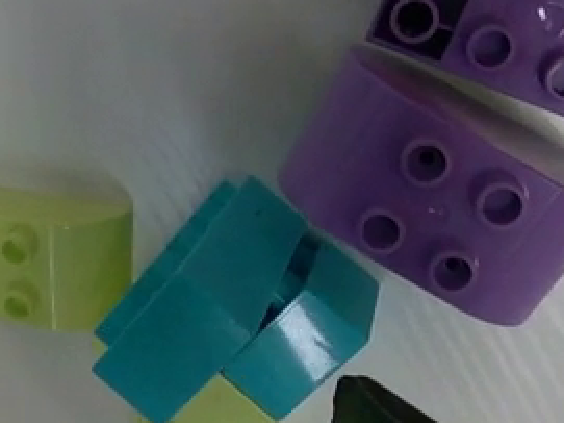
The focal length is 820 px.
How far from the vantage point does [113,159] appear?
0.701 ft

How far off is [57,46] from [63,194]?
4.0cm

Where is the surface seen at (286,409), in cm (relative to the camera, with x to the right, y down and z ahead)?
(0.1, 4.7, 19.4)

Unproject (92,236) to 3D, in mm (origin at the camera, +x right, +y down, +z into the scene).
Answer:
(-49, 6, 209)

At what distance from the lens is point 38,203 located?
21.4 centimetres

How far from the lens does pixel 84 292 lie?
213mm

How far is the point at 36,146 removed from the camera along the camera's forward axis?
0.216 metres

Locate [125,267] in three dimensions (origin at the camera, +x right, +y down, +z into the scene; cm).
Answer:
(-4.3, 1.5, 22.1)

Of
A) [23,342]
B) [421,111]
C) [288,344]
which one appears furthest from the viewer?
[23,342]

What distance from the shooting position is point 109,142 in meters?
0.212

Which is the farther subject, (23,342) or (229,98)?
(23,342)

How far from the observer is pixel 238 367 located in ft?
0.630

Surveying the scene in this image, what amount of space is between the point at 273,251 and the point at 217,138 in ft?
0.126

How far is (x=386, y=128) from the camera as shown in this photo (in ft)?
0.532

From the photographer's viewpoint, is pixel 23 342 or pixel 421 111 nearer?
pixel 421 111

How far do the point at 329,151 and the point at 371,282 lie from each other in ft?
0.162

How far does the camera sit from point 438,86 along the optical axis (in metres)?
0.180

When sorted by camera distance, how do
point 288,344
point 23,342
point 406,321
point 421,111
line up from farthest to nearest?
point 23,342
point 406,321
point 288,344
point 421,111

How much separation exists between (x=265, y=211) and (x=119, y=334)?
0.051m

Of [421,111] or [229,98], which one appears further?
[229,98]

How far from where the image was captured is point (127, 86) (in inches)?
8.13

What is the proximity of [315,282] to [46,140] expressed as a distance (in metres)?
0.083

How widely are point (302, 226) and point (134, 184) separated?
47mm
